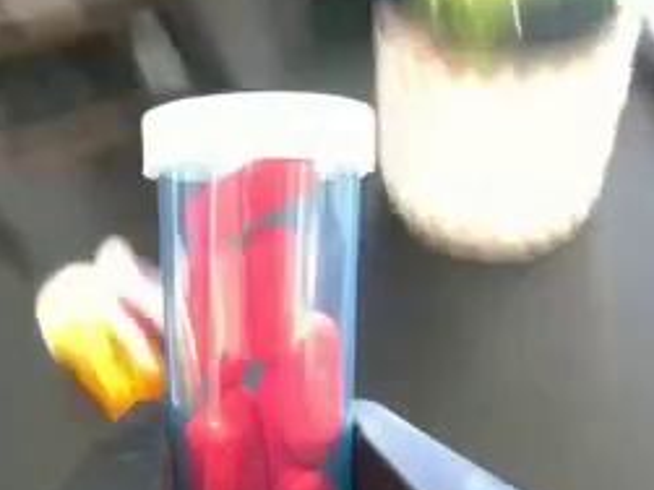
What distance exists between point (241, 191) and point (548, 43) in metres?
0.37

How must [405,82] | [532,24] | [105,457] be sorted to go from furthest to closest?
[405,82]
[532,24]
[105,457]

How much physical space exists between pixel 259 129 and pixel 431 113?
382 mm

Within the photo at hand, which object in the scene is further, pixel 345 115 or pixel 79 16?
pixel 79 16

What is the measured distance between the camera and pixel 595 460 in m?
0.43

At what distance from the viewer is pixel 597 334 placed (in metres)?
0.48

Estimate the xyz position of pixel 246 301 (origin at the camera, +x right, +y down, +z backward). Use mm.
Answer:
(-9, 6, -90)

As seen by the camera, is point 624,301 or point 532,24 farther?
point 624,301

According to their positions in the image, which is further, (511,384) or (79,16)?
(511,384)

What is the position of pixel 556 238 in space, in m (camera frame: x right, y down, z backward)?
(0.132, -0.003, -0.526)

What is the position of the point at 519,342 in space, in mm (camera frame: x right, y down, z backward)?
(102, 53, -476)

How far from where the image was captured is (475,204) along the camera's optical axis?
1.623 feet

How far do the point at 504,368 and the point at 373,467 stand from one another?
38.8 centimetres

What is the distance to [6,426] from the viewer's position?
447 mm

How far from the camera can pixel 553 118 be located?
452mm

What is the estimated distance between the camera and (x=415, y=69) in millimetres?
459

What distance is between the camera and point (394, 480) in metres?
0.08

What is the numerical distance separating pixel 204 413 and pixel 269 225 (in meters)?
0.02

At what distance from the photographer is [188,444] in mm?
91

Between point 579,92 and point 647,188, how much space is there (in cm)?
13.5

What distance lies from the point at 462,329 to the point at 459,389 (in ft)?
0.13

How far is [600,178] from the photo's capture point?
1.734 feet

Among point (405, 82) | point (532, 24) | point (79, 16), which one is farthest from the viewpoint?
point (405, 82)
